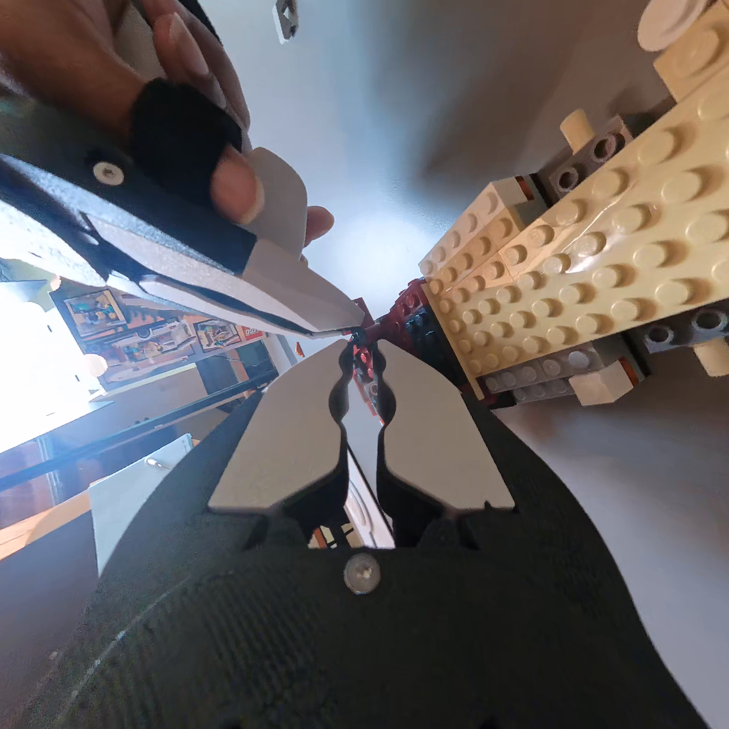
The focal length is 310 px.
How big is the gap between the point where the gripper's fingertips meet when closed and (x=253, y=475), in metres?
0.086

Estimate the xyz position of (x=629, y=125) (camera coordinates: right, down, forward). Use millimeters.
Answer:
(53, -48, 61)

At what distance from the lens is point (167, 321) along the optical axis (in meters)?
0.495

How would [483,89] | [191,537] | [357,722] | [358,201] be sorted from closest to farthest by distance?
[357,722], [191,537], [483,89], [358,201]

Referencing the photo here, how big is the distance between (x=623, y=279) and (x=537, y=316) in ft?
0.069

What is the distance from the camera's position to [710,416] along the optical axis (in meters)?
0.075

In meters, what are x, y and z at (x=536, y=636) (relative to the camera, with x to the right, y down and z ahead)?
(0.024, 0.039, 0.043)

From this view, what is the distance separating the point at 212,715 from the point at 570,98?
13.5cm

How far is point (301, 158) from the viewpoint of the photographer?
20.8cm

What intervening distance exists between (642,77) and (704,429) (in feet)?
0.273

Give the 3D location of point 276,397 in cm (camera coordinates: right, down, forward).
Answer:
(-2.7, 1.0, 9.3)

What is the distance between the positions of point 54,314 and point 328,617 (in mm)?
809

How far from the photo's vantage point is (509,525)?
0.200ft

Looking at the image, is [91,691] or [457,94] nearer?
[91,691]

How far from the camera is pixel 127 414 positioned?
386.2 cm

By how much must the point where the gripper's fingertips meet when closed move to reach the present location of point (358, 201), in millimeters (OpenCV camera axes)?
(-3, -82, 25)

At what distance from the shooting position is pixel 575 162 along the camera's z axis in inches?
2.74

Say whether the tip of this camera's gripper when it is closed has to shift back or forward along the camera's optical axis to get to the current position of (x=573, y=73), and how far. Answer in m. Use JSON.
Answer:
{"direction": "back", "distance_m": 0.070}

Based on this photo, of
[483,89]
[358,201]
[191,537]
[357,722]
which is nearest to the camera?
[357,722]

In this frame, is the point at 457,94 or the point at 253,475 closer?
the point at 253,475

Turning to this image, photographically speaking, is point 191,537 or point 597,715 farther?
point 191,537

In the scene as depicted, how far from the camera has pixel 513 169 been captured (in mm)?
94

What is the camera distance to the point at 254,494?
0.066m

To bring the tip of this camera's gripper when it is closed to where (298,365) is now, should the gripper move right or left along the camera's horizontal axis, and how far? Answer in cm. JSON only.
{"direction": "left", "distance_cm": 2.3}

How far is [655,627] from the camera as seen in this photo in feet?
0.357

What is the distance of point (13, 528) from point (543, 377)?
12.110ft

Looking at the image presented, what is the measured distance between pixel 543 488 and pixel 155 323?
0.570 m
